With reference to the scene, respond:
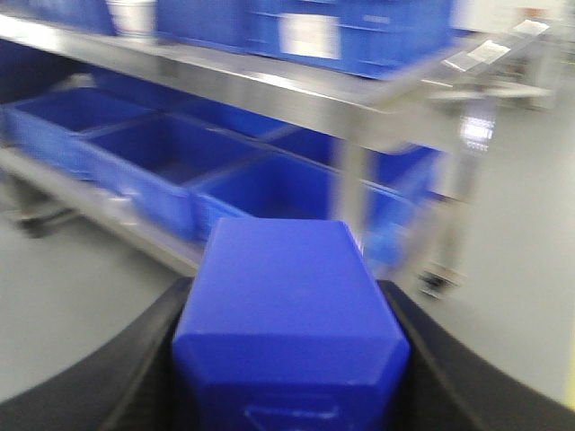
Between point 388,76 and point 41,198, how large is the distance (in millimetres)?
1623

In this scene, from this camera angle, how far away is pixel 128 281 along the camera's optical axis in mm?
1624

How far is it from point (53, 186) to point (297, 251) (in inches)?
59.93

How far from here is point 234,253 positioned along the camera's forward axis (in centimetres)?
12.2

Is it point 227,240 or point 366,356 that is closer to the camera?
point 366,356

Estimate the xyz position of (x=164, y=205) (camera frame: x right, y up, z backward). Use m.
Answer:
(-0.316, -0.010, -1.147)

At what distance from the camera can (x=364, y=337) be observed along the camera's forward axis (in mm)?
87

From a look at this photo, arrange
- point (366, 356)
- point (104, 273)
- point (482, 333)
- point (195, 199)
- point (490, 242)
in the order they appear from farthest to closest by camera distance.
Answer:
1. point (490, 242)
2. point (104, 273)
3. point (482, 333)
4. point (195, 199)
5. point (366, 356)

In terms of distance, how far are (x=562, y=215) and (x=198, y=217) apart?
5.749ft

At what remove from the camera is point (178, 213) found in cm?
112.5

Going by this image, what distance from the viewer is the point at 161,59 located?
0.856 m

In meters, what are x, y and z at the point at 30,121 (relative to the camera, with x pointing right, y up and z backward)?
(-0.858, 0.266, -1.496)

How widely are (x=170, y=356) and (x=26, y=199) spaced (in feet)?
6.511

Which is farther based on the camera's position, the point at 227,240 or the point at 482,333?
the point at 482,333

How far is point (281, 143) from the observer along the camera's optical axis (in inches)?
54.35

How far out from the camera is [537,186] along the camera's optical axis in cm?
229.2

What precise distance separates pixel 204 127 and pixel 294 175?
36.3 centimetres

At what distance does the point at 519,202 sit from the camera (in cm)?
215.0

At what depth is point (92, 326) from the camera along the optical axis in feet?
4.724

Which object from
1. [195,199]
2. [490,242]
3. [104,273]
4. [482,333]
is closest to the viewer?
[195,199]

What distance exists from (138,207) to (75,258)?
656mm

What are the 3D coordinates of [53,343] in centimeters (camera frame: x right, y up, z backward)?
(-72.0, -43.8, -138.1)
